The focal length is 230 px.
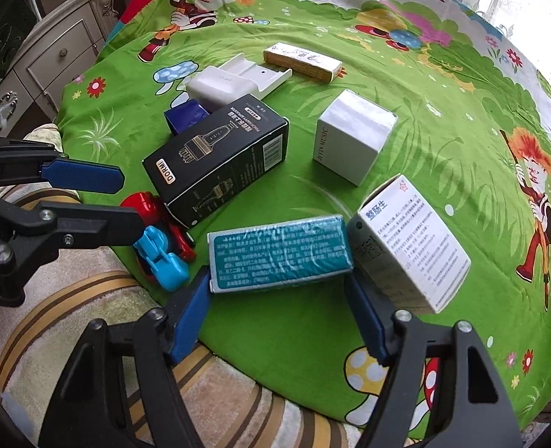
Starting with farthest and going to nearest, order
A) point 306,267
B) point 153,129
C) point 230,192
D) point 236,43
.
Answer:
point 236,43, point 153,129, point 230,192, point 306,267

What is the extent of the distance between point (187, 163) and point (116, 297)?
3.42 inches

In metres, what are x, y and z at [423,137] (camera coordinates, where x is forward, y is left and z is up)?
(0.165, -0.136, 0.078)

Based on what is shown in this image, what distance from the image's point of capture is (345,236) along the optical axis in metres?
0.108

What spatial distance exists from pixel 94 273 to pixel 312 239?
0.417 feet

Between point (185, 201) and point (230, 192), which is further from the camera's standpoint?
point (230, 192)

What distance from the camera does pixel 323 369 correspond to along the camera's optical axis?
0.111m

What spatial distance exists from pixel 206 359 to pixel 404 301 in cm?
11.3

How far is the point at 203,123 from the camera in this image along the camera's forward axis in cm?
12.2

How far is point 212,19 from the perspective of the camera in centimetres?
24.7

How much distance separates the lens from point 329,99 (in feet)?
0.588

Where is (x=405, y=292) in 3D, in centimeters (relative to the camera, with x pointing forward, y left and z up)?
(9.9, -6.6, -3.6)

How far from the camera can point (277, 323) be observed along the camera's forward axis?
0.121 metres

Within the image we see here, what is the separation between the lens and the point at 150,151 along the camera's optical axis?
0.161 metres

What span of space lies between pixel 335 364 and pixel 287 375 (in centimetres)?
2.9

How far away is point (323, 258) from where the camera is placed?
4.09 inches

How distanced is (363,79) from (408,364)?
0.250 m

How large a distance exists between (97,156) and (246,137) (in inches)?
6.24

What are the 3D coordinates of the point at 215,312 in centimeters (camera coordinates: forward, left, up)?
(12.3, 3.5, -5.2)

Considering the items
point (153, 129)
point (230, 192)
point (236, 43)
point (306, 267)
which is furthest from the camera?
point (236, 43)

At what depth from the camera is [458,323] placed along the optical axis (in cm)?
6.2

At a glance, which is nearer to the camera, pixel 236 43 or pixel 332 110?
pixel 332 110

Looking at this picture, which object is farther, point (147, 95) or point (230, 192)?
point (147, 95)
